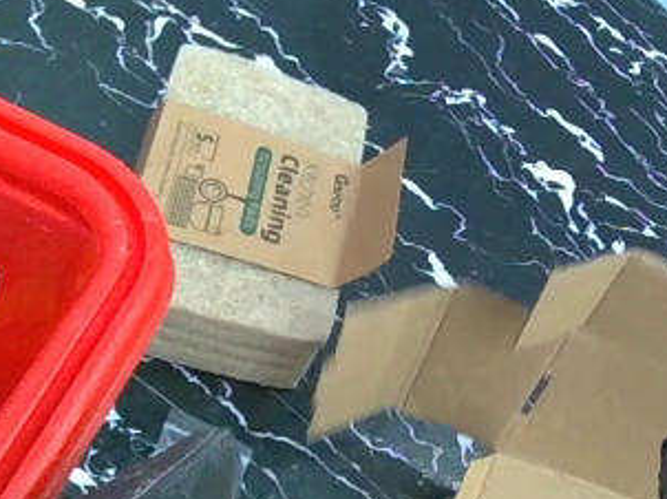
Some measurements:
Of the two, point (56,413) and point (389,283), the one nearest the camera is point (56,413).
Point (204,157) is at a depth of 418 mm.
Of point (626,400) and point (272,16), the camera is farther from point (272,16).
Looking through the camera, point (486,115) is about 575 mm away.
Point (204,157) and point (389,283) are 124 mm apart.
The image puts point (553,43) at a depth of 642 mm.
Straight-line distance, point (626,400) to point (486,115): 276 mm.
